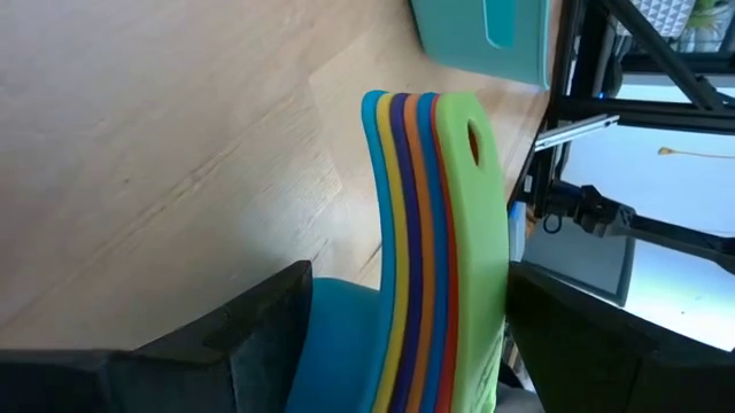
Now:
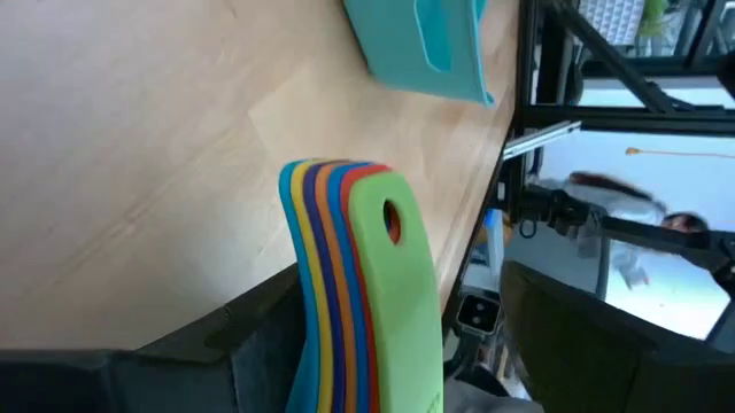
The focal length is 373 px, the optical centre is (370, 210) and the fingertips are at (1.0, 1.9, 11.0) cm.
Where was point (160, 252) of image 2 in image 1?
[218, 217]
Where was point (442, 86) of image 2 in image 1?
[496, 64]
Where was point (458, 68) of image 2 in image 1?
[520, 43]
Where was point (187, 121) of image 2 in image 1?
[254, 81]
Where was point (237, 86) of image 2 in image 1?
[300, 50]
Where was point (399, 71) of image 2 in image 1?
[452, 47]
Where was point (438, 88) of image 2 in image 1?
[490, 67]
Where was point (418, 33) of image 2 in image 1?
[481, 5]
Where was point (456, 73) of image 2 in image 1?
[516, 49]
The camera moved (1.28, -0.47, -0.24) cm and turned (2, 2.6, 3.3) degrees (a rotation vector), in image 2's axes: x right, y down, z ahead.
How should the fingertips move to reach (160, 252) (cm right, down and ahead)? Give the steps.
In image 1: (218, 217)
Lens distortion: small
Corrected for the turn = (218, 217) rotated by (-2, -2.6, -3.3) degrees = (199, 240)
Shift in x = 199 - 160 = 39 px
Pixels from centre = 199 - 370 = -171 px
Depth = (focal length * move right - pixels from centre * move ahead) / shift = (373 * 1.28 - (-171) * (-0.24)) / 39 = (477.44 - 41.04) / 39 = 436.4 / 39 = 11.2 cm
Right of the camera = (x - centre x) * depth / focal length = (160 - 370) * 11.2 / 373 = -6.3 cm
Down from the camera = (y - centre y) * depth / focal length = (252 - 210) * 11.2 / 373 = 1.3 cm
Offset = (right, down, depth) - fingertips = (-6.3, 1.3, 11.2) - (1.0, 1.9, 11.0) = (-7.3, -0.6, 0.2) cm
If I closed now, would that point be between the fingertips? no
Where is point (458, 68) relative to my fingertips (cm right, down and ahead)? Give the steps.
In image 1: (520, 43)
Lens distortion: small
Corrected for the turn = (520, 43) rotated by (-2, -2.6, -3.3) degrees = (489, 53)
Shift in x = 489 - 458 = 31 px
Pixels from centre = 489 - 370 = 119 px
Depth = (focal length * move right - pixels from centre * move ahead) / shift = (373 * 1.28 - 119 * (-0.24)) / 31 = (477.44 - (-28.56)) / 31 = 506 / 31 = 16.3 cm
Right of the camera = (x - centre x) * depth / focal length = (458 - 370) * 16.3 / 373 = 3.8 cm
Down from the camera = (y - centre y) * depth / focal length = (68 - 210) * 16.3 / 373 = -6.2 cm
Offset = (right, down, depth) - fingertips = (3.8, -6.2, 16.3) - (1.0, 1.9, 11.0) = (2.8, -8.1, 5.3) cm
If I closed now, would that point be between the fingertips? no
